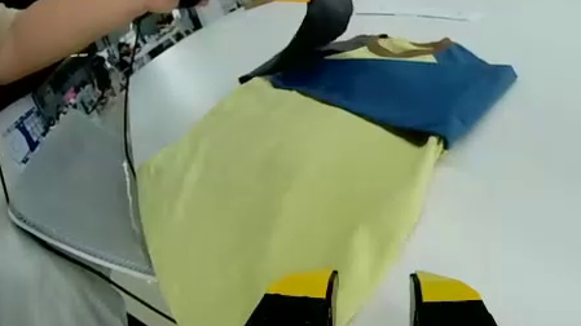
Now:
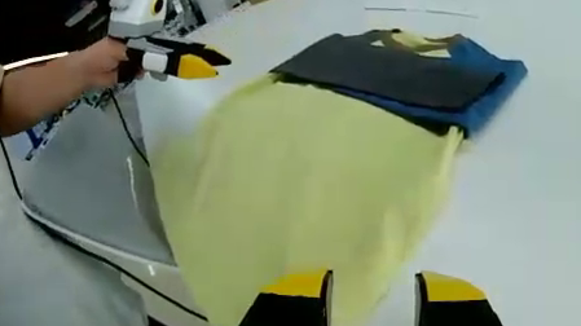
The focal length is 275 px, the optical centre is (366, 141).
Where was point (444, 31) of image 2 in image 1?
[432, 36]
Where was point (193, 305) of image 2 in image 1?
[169, 312]
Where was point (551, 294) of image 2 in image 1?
[533, 316]
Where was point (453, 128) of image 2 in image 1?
[432, 138]
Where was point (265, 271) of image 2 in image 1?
[238, 282]
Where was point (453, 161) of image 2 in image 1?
[433, 170]
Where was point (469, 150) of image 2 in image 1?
[450, 160]
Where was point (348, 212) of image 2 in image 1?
[321, 225]
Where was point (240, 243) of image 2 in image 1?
[216, 254]
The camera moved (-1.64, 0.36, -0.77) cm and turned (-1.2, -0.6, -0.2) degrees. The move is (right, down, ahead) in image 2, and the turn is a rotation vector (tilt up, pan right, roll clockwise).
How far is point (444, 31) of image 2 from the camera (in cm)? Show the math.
In image 1: (432, 36)
Lens distortion: too large to triangulate
Depth by eye ≈ 40.6 cm
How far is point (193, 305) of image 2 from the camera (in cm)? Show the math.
In image 1: (169, 312)
Lens distortion: too large to triangulate
Depth by eye ≈ 15.0 cm
